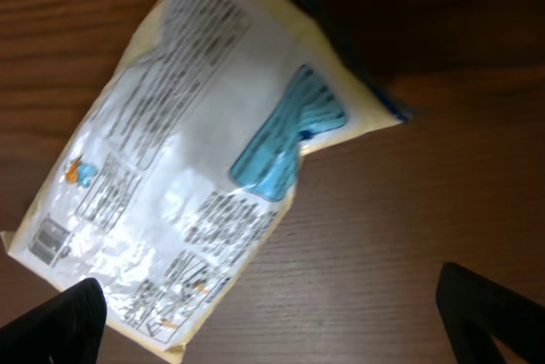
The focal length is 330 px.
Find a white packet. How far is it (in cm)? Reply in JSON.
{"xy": [231, 95], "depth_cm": 13.8}
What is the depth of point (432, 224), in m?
0.19
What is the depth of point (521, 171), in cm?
17.8
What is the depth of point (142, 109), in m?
0.14
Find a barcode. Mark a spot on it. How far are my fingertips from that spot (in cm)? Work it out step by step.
Where the fingertips would meet: pixel (260, 301), depth ≈ 9.5 cm
Barcode: pixel (52, 234), depth ≈ 16.9 cm
Ahead = object depth - fingertip depth = 16.9 - 9.5 = 7.4 cm
Right of the fingertips ≈ -10.8 cm
Down from the fingertips ≈ -0.7 cm
Straight-line distance = √(ahead² + right² + down²) = √(7.4² + (-10.8)² + (-0.7)²) = 13.1 cm
